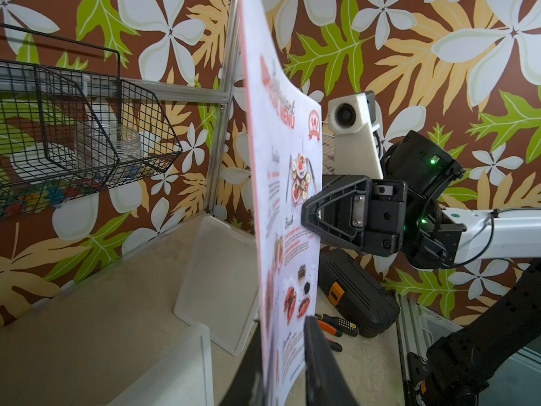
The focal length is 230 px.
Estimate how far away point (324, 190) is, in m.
0.190
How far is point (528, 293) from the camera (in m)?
0.374
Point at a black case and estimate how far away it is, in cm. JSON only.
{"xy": [355, 291], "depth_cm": 61.9}
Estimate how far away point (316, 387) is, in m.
0.063
